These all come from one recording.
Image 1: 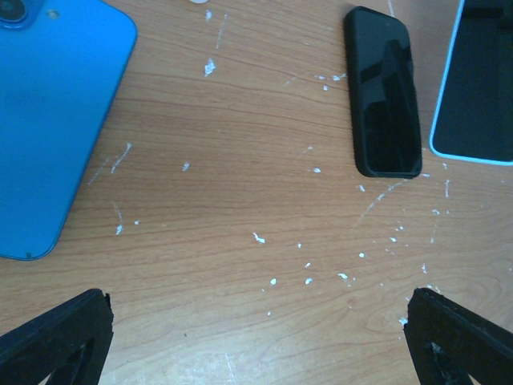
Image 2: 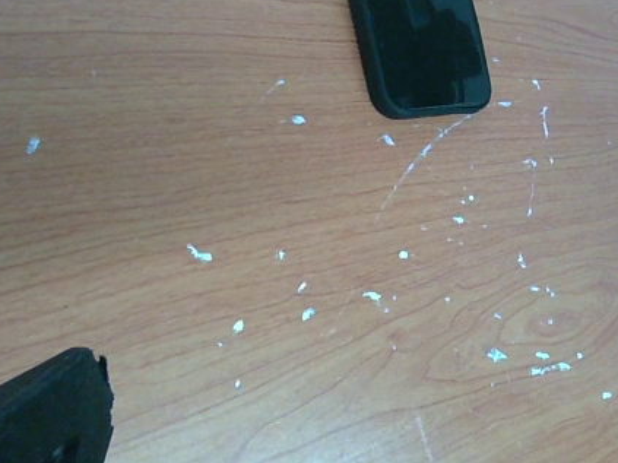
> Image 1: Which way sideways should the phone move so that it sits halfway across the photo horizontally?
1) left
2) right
1
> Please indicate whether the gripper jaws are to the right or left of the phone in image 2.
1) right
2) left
2
